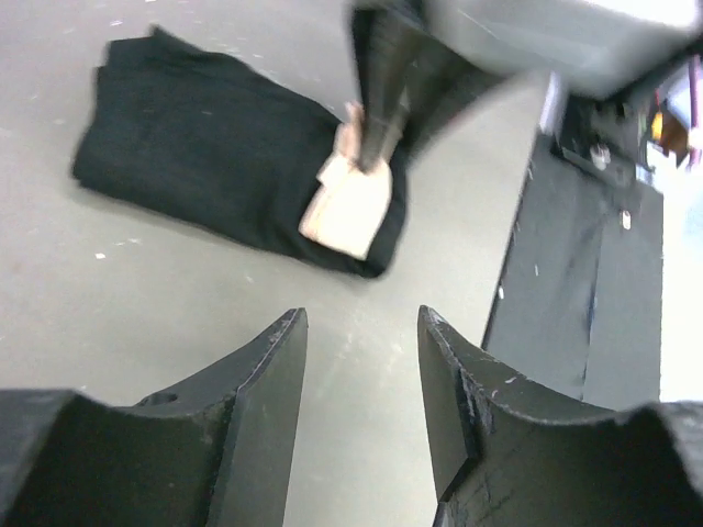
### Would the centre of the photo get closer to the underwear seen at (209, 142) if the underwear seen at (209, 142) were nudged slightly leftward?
no

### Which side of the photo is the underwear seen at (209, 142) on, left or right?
left

